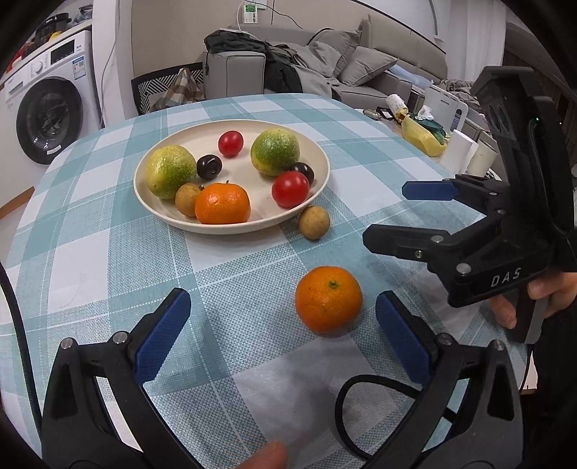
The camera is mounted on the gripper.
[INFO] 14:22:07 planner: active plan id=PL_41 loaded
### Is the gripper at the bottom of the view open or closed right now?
The gripper is open, with its two jaws spread apart.

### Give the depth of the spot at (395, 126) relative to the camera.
71 cm

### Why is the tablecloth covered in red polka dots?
It isn't; it's blue, white and grey checks.

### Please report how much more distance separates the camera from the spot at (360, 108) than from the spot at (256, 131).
91 cm

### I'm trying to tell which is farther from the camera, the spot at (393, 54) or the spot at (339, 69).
the spot at (393, 54)

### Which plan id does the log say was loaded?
PL_41

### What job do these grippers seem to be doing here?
They seem to be moving pieces of fruit between the bowl and the table.

